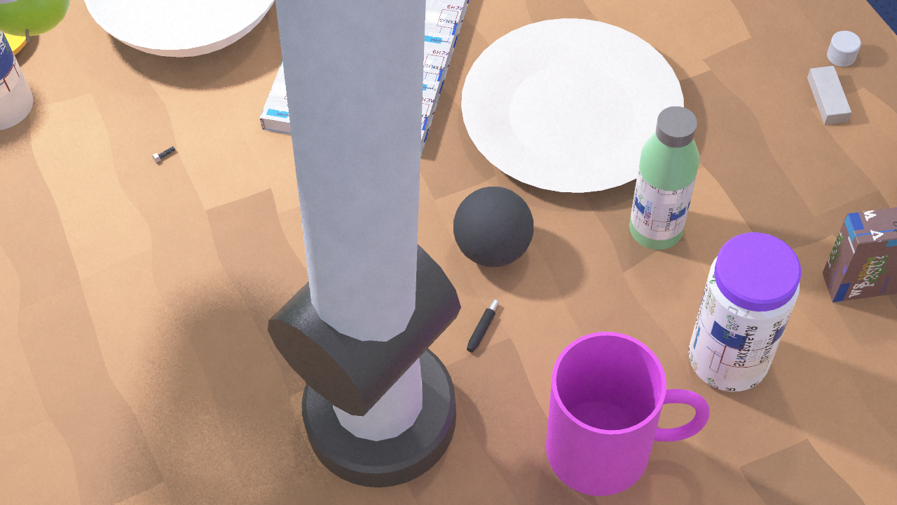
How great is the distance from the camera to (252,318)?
42.07 inches

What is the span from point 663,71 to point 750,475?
0.385 metres

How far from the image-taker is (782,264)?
36.13 inches

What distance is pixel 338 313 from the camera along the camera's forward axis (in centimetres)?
80.3

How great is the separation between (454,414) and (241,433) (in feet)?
0.557

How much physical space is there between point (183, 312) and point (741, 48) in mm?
566

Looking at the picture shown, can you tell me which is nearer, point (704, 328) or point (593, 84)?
point (704, 328)

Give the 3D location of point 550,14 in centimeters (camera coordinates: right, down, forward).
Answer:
(9.8, -22.8, 123.8)

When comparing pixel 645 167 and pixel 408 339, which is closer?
pixel 408 339

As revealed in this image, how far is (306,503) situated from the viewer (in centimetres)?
98.1

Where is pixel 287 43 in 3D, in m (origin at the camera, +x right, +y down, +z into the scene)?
(-0.074, -0.096, 0.592)

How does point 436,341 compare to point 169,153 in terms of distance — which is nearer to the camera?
point 436,341

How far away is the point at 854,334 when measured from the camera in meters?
1.045

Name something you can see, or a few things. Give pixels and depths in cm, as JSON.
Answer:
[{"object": "cylinder", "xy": [844, 48], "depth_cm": 117.8}, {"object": "plug", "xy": [482, 327], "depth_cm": 104.8}]

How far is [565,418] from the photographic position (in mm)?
896

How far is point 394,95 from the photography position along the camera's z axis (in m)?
0.612

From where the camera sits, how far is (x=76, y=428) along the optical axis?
1020mm

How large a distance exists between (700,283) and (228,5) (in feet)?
1.730
